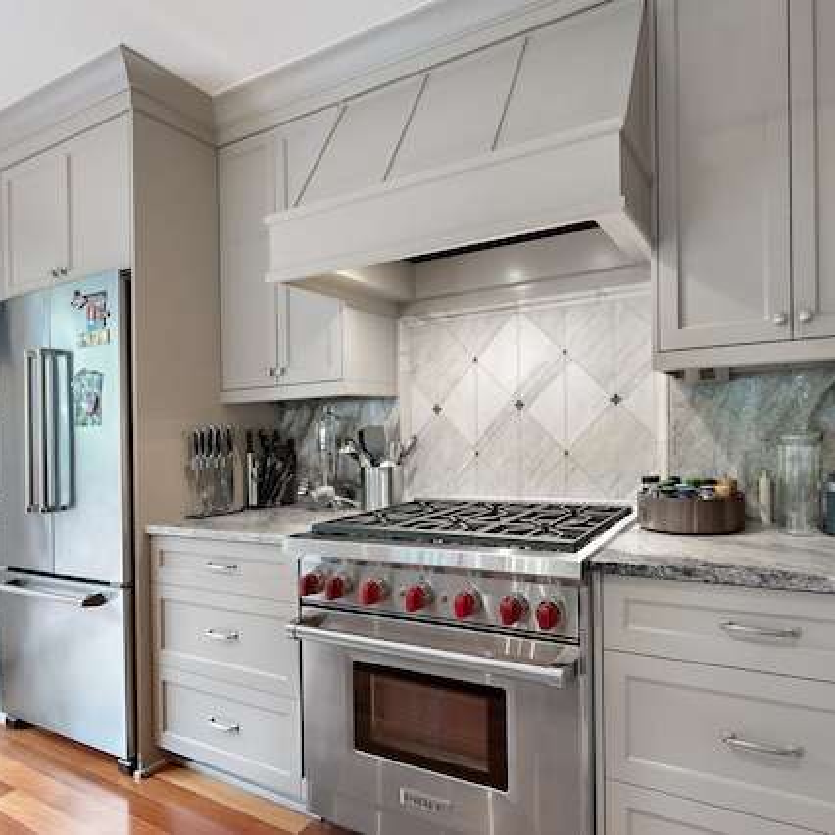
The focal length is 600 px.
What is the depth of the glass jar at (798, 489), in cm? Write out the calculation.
Edges: (800, 432), (801, 534)
Actual span ≈ 29.7 cm
Span in pixels = √((801 - 800)² + (534 - 432)²) = 102 px
Distance = focal length × actual span / span in pixels = 600 × 29.7 / 102 = 174.7 cm
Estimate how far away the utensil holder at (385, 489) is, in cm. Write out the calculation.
Edges: (383, 463), (383, 507)
Actual span ≈ 17.9 cm
Span in pixels = 507 - 463 = 44 px
Distance = focal length × actual span / span in pixels = 600 × 17.9 / 44 = 244.1 cm
